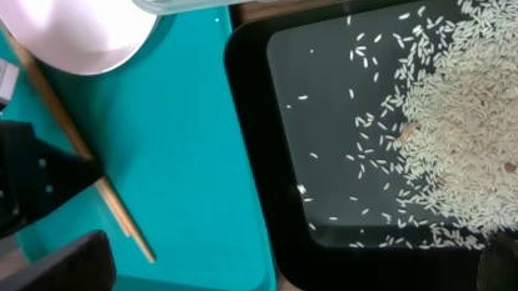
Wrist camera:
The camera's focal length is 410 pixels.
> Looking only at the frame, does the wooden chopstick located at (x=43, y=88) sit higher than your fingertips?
yes
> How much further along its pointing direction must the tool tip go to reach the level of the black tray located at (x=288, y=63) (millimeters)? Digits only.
192
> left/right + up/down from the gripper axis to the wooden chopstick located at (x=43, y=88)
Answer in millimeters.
226 left / 64 down
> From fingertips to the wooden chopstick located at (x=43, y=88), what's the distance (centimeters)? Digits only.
35.1
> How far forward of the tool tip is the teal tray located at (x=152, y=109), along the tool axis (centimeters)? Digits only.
22.9
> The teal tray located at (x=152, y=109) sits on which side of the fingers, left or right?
left
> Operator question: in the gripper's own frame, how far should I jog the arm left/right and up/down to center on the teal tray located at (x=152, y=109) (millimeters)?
118 left / 70 down
